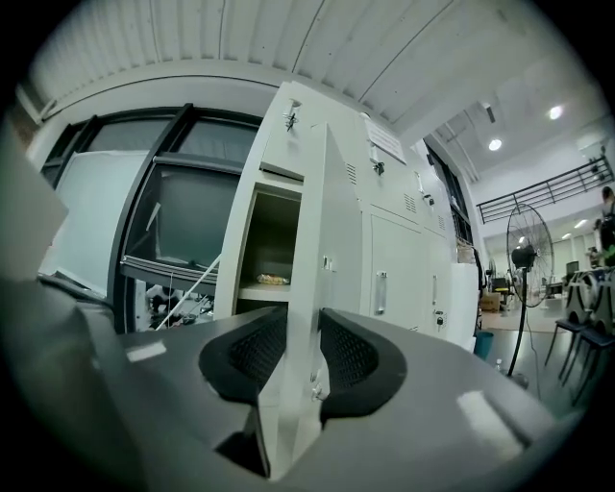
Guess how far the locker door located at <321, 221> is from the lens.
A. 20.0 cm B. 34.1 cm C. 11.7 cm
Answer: C
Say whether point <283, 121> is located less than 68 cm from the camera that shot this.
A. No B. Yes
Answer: B
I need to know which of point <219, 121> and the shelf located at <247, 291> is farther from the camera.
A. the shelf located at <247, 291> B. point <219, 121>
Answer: B
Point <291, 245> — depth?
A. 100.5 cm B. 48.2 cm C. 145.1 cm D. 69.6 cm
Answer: D
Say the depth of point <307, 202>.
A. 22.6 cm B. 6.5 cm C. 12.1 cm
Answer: C
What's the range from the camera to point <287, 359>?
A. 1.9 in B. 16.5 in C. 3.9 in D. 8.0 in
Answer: C
